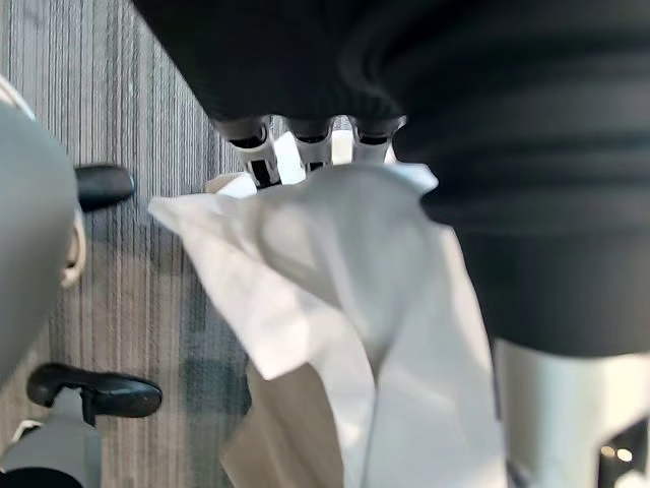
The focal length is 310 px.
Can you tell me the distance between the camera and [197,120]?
1.768 ft

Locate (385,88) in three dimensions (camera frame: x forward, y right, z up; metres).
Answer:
(0.065, 0.011, 0.035)

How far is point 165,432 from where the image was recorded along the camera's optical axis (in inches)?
23.78

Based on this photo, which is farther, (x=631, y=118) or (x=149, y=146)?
(x=149, y=146)

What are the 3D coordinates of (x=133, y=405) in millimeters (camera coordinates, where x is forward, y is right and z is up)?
(565, -367, -277)

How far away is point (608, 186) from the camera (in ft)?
0.168

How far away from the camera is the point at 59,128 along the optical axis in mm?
506

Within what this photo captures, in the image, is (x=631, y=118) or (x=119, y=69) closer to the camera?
(x=631, y=118)

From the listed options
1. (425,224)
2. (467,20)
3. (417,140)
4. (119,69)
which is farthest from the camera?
(119,69)

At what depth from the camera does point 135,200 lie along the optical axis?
541mm

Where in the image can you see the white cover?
(334,264)

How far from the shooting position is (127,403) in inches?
22.12

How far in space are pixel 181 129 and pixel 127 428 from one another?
56.8 cm

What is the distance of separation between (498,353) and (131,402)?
68.9cm

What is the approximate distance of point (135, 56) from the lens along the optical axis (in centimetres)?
51.0

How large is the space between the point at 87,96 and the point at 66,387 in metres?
0.498

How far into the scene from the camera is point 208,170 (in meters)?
0.555

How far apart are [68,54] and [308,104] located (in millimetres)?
651
